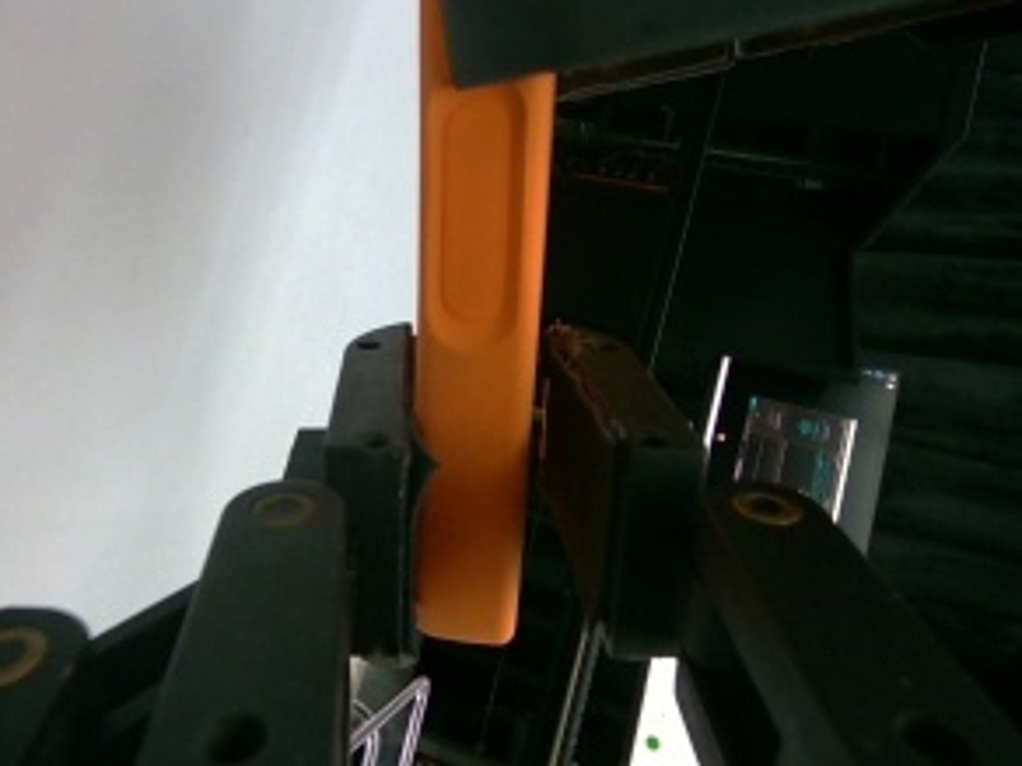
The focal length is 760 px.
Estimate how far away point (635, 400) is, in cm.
8.5
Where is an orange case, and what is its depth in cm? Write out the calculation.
Position in the image: (484, 127)
Opposite edges: (420, 284), (539, 286)
Size in the image = √((539 - 420)² + (286 - 284)²) = 119 px
True size ≈ 1.2 cm
Distance = focal length × true size / size in the image = 760 × 1.2 / 119 = 7.7 cm
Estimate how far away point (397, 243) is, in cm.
36.1
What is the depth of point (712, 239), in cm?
178.2
